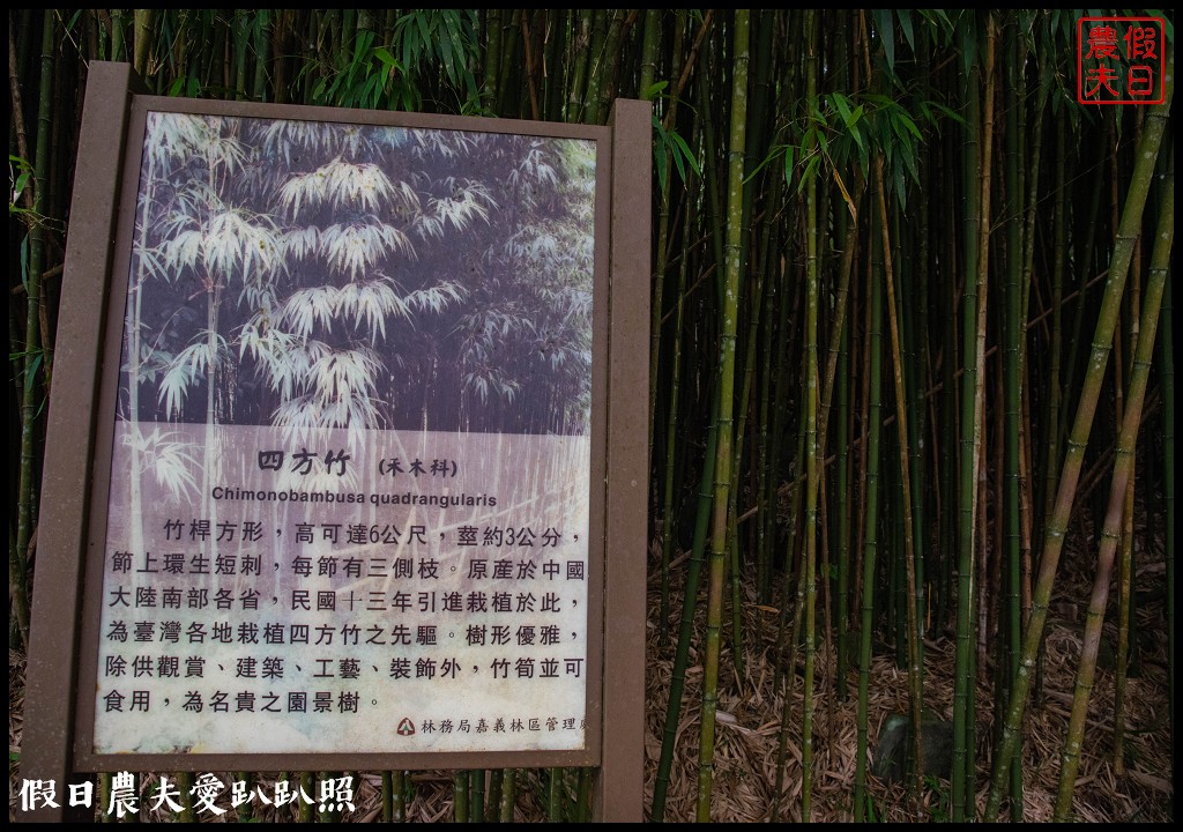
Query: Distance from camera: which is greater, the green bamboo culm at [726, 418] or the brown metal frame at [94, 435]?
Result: The green bamboo culm.
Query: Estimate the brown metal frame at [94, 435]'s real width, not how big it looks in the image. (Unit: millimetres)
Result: ~847 mm.
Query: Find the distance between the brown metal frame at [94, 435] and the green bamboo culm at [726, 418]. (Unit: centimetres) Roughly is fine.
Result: ~94 cm.
